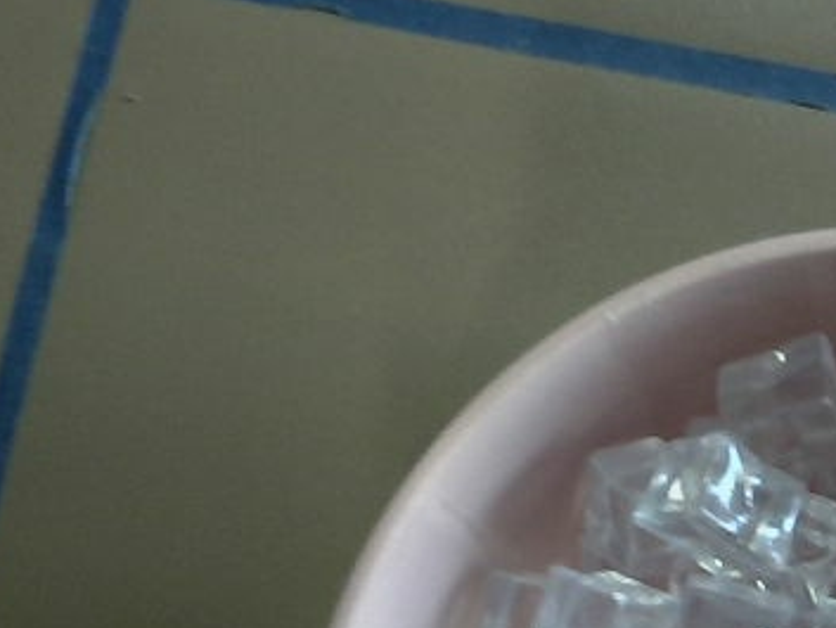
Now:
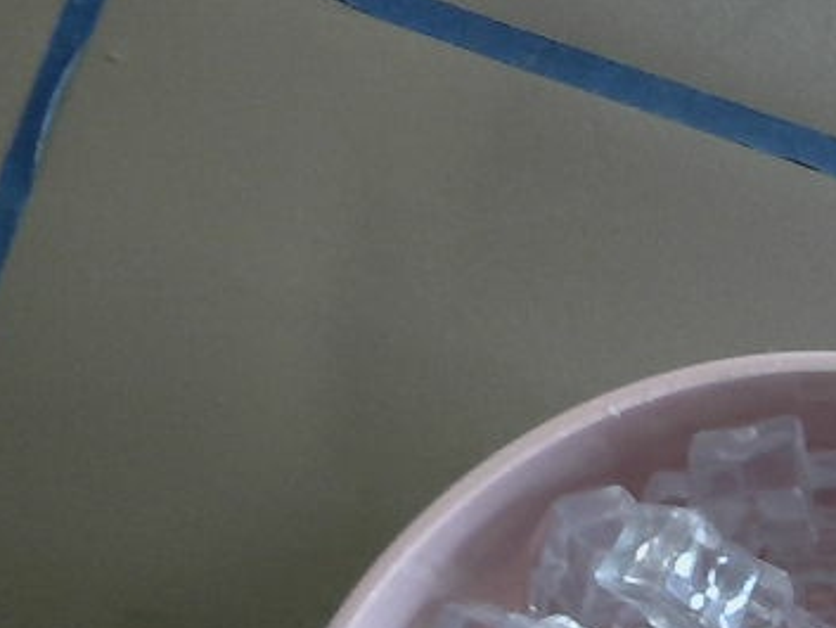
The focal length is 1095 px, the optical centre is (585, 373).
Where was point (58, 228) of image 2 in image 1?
[93, 267]
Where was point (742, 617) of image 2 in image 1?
[792, 542]
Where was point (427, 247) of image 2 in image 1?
[445, 238]
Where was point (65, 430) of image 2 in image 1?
[116, 460]
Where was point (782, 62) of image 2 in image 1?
[776, 9]
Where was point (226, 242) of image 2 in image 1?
[251, 259]
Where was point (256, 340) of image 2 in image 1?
[290, 350]
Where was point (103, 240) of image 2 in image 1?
[135, 273]
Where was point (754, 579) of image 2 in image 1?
[799, 502]
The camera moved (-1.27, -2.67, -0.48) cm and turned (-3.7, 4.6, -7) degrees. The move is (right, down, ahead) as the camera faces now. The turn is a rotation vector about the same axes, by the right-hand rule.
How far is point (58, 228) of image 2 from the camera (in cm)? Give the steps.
Same point in image 1: (93, 267)
Lens distortion: small
With the camera's turn undone = (93, 267) rotated by (3.7, -4.6, 7) degrees = (0, 121)
Shift in y = 121 - 228 = -107 px
Pixels from centre = 121 - 373 = -252 px
Depth = (focal length * move down - pixels from centre * move ahead) / shift = (1095 * (-2.67) - (-252) * (-0.48)) / (-107) = (-2923.65 - 120.96) / (-107) = -3044.61 / (-107) = 28.5 cm
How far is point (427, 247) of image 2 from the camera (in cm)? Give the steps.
Same point in image 1: (445, 238)
Lens distortion: small
With the camera's turn undone = (445, 238) rotated by (3.7, -4.6, 7) degrees = (375, 141)
Shift in y = 141 - 247 = -106 px
Pixels from centre = 141 - 373 = -232 px
Depth = (focal length * move down - pixels from centre * move ahead) / shift = (1095 * (-2.67) - (-232) * (-0.48)) / (-106) = (-2923.65 - 111.36) / (-106) = -3035.01 / (-106) = 28.6 cm
